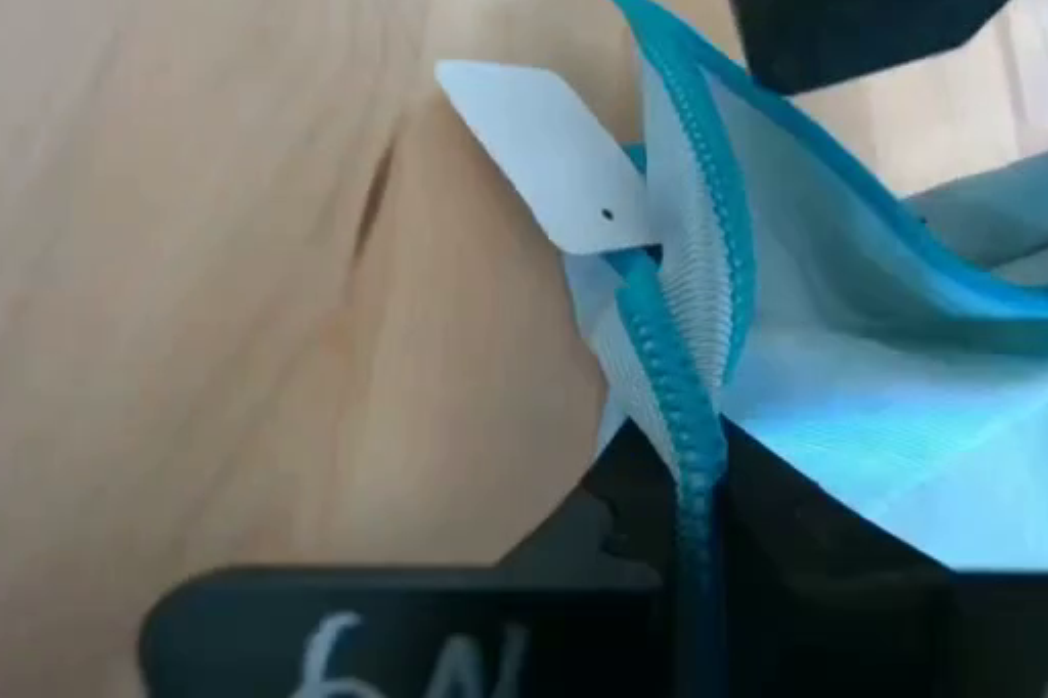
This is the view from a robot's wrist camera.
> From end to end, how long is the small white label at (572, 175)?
1.9 inches
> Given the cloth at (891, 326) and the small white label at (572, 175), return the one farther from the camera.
the cloth
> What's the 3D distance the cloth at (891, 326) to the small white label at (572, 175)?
3.4 inches
